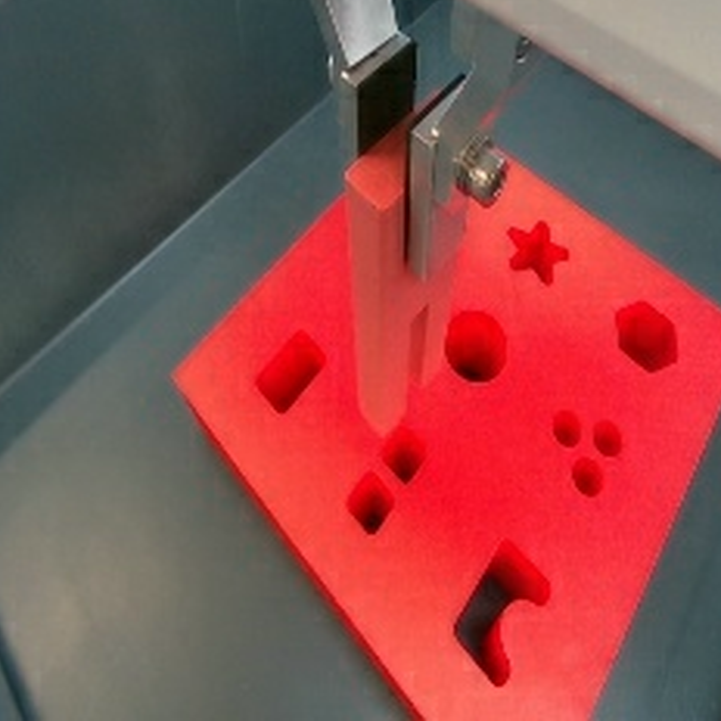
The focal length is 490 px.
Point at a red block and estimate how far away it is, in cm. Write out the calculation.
Position in the image: (495, 554)
Edge pixels: (329, 597), (653, 262)
Span in the image = √((653 - 329)² + (597 - 262)²) = 466 px
True span ≈ 23.1 cm
Distance from the camera = focal length · true span / span in the image = 490 · 23.1 / 466 = 24.3 cm
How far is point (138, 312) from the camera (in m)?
0.340
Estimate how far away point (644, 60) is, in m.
0.064
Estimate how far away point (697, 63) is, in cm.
6.0
